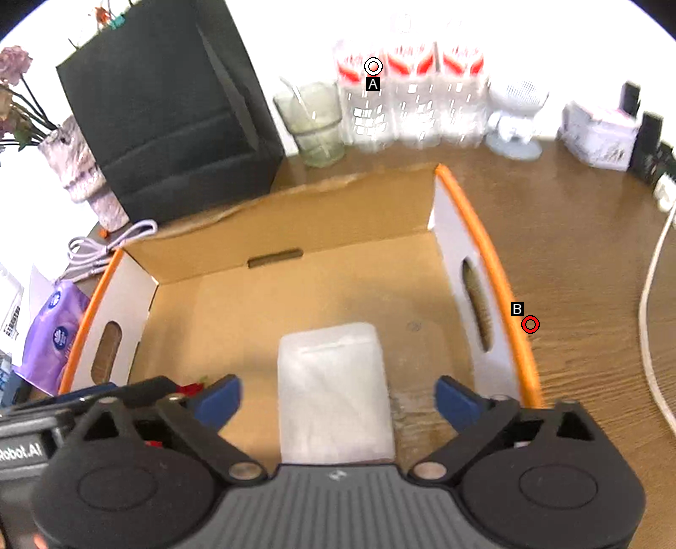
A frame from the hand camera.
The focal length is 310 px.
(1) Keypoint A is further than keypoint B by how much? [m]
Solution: 0.083
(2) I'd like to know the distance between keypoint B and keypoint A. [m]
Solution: 0.327
